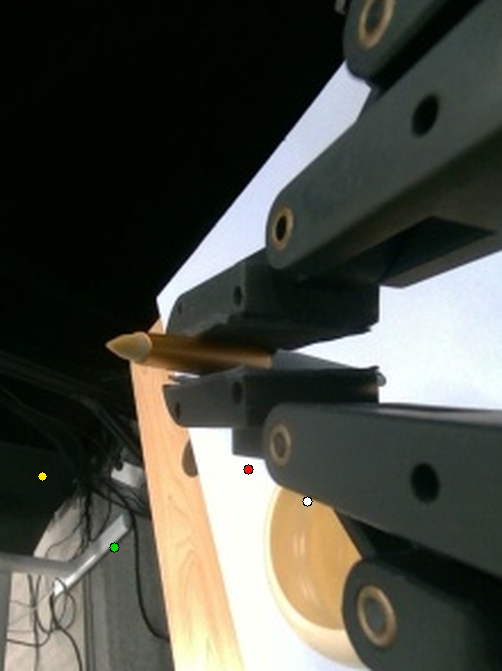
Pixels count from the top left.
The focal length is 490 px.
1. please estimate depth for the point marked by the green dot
Estimated at 1.786 m.
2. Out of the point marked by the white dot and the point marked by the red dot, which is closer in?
The point marked by the white dot, by the look of it.
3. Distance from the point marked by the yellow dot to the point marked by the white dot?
approx 1.930 m
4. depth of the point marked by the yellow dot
1.897 m, roughly.
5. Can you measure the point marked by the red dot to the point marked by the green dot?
It's about 1.642 m.
